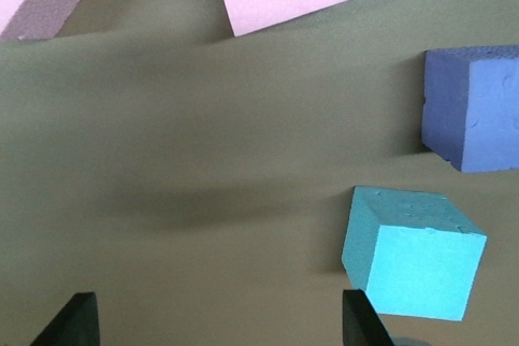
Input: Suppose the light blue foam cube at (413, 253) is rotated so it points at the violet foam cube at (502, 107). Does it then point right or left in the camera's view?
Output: right
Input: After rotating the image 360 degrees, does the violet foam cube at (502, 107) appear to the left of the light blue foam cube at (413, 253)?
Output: no
